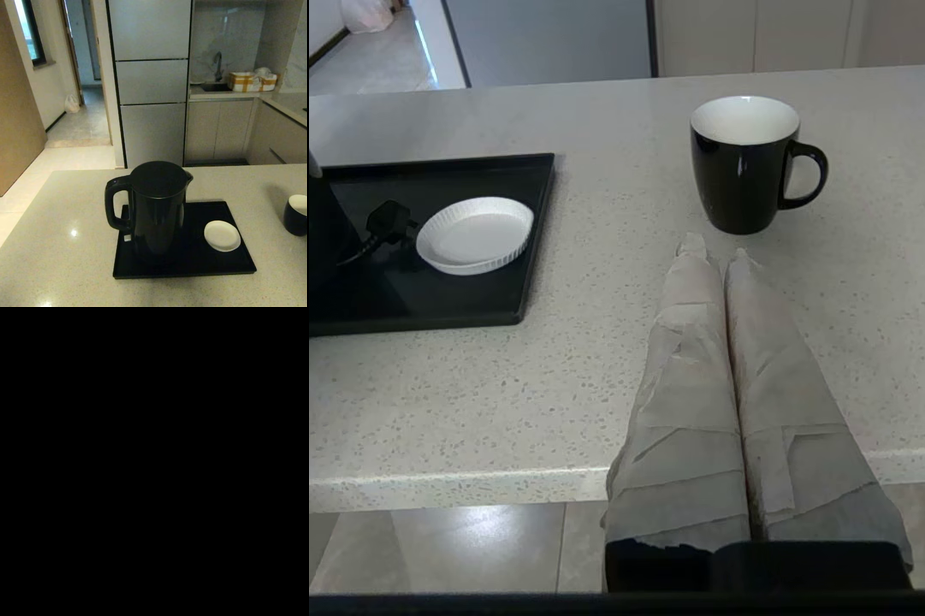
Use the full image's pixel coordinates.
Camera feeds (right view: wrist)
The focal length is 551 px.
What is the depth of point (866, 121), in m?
0.626
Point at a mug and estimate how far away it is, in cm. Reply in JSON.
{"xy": [746, 162], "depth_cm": 42.7}
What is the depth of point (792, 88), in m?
0.696
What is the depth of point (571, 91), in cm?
70.0
